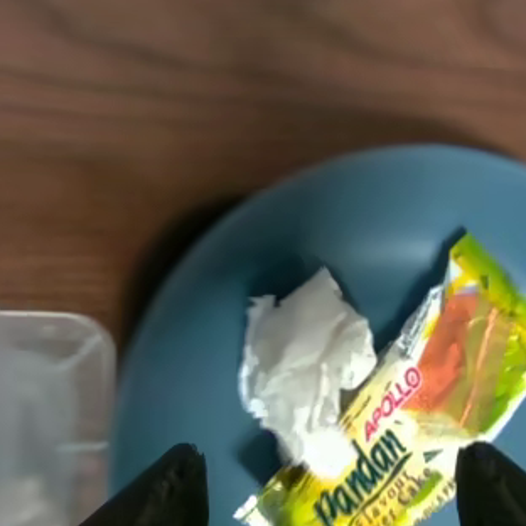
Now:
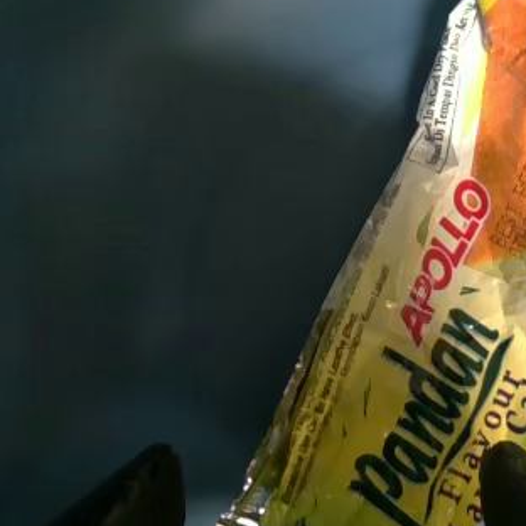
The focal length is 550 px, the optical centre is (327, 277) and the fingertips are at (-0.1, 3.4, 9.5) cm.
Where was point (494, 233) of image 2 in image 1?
[418, 398]
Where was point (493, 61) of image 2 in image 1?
[442, 319]
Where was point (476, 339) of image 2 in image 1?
[394, 449]
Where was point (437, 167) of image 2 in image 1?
[404, 358]
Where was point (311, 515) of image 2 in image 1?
[289, 516]
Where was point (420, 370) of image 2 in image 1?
[364, 456]
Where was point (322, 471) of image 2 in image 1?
[303, 494]
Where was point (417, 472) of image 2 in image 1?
[347, 509]
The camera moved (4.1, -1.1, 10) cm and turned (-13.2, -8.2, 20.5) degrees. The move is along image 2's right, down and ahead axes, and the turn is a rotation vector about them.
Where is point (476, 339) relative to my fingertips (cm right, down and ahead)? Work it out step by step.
Same point in image 1: (394, 449)
Lens distortion: small
Corrected for the turn = (394, 449) rotated by (13.2, 8.2, -20.5) degrees = (505, 275)
Parallax in y = 275 - 339 = -64 px
Pixels from centre = 275 - 277 = -2 px
Depth = (focal length * move down - pixels from centre * move ahead) / parallax = (550 * (-1.1) - (-2) * 10) / (-64) = (-605 - (-20)) / (-64) = -585 / (-64) = 9.1 cm
Right of the camera = (x - centre x) * depth / focal length = (476 - 327) * 9.1 / 550 = 2.5 cm
Down from the camera = (y - centre y) * depth / focal length = (339 - 277) * 9.1 / 550 = 1.0 cm
From the fingertips = (right, down, depth) - fingertips = (2.5, 1.0, 9.1) - (-0.1, 3.4, 9.5) = (2.6, -2.4, -0.4) cm
Between the fingers? no
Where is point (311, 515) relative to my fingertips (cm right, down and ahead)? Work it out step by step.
Same point in image 1: (289, 516)
Lens distortion: small
Corrected for the turn = (289, 516) rotated by (13.2, 8.2, -20.5) degrees = (426, 365)
Parallax in y = 365 - 515 = -150 px
Pixels from centre = 365 - 277 = 88 px
Depth = (focal length * move down - pixels from centre * move ahead) / parallax = (550 * (-1.1) - 88 * 10) / (-150) = (-605 - 880) / (-150) = -1485 / (-150) = 9.9 cm
Right of the camera = (x - centre x) * depth / focal length = (311 - 327) * 9.9 / 550 = -0.3 cm
Down from the camera = (y - centre y) * depth / focal length = (515 - 277) * 9.9 / 550 = 4.3 cm
From the fingertips = (right, down, depth) - fingertips = (-0.3, 4.3, 9.9) - (-0.1, 3.4, 9.5) = (-0.2, 0.9, 0.4) cm
Between the fingers? yes
